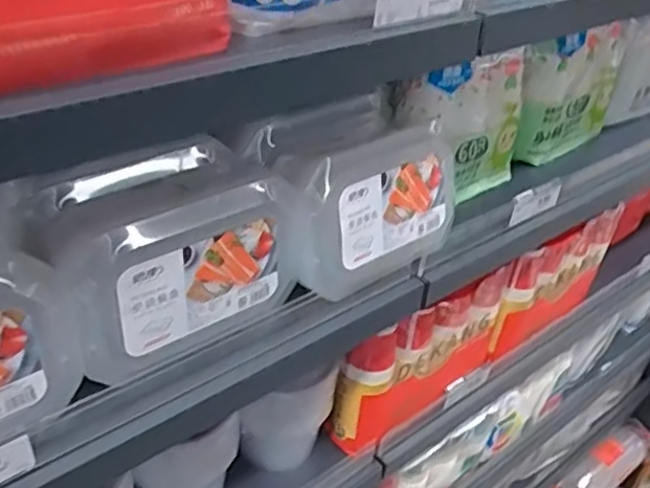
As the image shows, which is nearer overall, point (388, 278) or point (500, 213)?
point (388, 278)

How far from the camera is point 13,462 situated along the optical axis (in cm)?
46.2

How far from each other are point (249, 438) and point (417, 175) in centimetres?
36.8

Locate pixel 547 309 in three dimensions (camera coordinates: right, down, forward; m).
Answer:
(0.348, 0.102, 1.057)

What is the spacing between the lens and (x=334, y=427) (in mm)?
865

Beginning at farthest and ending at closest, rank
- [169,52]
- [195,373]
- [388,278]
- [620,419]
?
1. [620,419]
2. [388,278]
3. [195,373]
4. [169,52]

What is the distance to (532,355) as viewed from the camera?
108.6 cm

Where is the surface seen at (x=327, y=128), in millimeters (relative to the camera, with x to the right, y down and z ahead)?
(2, -120, 693)

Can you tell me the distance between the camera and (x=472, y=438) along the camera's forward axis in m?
1.092

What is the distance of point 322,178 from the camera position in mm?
582

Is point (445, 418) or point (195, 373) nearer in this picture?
point (195, 373)

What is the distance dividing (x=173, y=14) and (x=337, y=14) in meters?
0.141

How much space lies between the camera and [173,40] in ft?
1.294

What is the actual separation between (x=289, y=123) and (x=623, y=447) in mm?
1665

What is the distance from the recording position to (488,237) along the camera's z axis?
0.782m

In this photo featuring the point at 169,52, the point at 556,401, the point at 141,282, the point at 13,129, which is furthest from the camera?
the point at 556,401

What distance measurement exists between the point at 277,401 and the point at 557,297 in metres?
0.525

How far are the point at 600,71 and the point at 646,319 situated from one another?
925 millimetres

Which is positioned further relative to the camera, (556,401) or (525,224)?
(556,401)

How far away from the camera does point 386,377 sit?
0.820 m

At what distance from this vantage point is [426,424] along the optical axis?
935 mm

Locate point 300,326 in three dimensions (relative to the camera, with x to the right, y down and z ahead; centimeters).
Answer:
(-2.3, 7.6, 61.8)

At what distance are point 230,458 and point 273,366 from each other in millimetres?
189
